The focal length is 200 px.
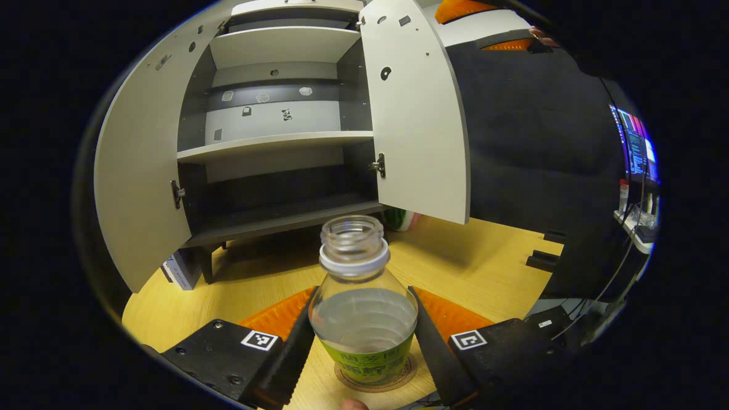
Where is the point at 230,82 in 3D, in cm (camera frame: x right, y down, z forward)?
(-47.0, -48.7, 43.7)

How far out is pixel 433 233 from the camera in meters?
0.554

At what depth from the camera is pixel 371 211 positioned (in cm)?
47.0

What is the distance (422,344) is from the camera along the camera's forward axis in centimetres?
8.6

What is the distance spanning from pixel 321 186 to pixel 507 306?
0.637m

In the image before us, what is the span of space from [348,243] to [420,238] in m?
0.480

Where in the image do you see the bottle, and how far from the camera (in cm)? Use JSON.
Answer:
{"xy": [363, 316], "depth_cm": 9.3}

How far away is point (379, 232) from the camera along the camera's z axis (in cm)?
10.1

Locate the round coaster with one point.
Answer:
[379,387]

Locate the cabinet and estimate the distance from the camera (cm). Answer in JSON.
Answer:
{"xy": [278, 140], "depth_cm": 35.3}

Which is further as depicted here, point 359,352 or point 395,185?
point 395,185

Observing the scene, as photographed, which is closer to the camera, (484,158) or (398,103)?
(398,103)

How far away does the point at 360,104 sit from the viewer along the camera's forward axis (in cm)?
50.1

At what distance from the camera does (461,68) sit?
33.15 inches

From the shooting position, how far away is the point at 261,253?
0.492 m

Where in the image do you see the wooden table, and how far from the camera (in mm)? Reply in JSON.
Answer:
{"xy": [489, 270], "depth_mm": 336}

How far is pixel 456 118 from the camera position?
0.244m

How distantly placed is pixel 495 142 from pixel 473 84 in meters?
0.436

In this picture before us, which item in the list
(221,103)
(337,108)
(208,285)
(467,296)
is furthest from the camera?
(337,108)

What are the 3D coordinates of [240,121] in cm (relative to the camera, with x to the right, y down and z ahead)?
(-40.7, -31.2, 49.7)

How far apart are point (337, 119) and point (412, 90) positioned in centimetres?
42.3
